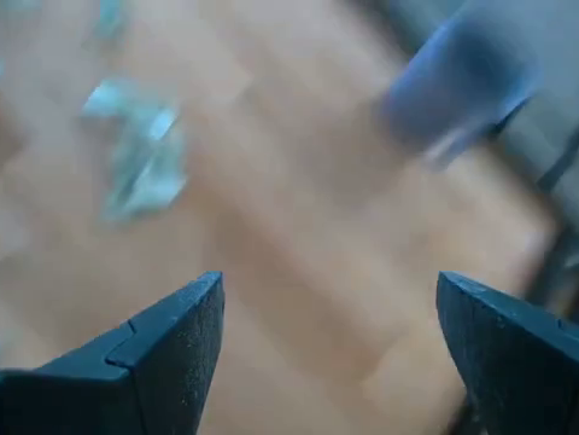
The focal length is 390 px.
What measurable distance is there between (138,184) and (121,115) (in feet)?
0.182

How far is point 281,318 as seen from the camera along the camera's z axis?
1.007 ft

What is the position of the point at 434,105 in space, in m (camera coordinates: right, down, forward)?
(0.119, -0.091, 0.317)

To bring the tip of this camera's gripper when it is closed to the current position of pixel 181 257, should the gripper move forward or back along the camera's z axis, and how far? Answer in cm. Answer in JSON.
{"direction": "forward", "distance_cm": 18.3}

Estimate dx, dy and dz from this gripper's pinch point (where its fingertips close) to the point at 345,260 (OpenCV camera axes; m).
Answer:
(0.035, 0.018, 0.225)

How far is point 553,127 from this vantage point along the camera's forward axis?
43.3 cm

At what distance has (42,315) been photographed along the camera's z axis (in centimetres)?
25.7

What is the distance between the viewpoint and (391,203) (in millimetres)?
360

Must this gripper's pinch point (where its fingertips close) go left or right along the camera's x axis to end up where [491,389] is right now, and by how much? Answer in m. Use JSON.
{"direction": "right", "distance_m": 0.029}

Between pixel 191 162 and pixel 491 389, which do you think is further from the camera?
pixel 191 162

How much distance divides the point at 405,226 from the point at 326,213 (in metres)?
0.080

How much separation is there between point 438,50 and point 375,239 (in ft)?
0.527

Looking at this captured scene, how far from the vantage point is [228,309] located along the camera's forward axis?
29.5 cm

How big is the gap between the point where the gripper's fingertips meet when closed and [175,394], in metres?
0.051

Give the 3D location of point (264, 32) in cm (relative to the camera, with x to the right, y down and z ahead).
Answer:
(-2.2, -16.7, 35.2)

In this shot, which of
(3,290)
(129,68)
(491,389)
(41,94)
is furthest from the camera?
(129,68)

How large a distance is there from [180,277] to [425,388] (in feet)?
0.752

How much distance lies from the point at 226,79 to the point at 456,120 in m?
0.193

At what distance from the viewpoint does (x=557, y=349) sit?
63 millimetres

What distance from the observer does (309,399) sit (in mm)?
302

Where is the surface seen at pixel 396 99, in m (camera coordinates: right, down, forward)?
(0.098, -0.108, 0.355)

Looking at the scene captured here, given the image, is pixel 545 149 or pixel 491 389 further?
pixel 545 149

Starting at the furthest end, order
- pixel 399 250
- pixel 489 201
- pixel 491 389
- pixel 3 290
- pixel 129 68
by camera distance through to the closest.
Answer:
pixel 489 201
pixel 399 250
pixel 129 68
pixel 3 290
pixel 491 389

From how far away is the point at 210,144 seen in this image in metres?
0.316

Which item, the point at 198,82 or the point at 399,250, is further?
the point at 399,250

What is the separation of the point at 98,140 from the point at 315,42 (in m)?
0.211

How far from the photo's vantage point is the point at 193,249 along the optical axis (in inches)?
11.66
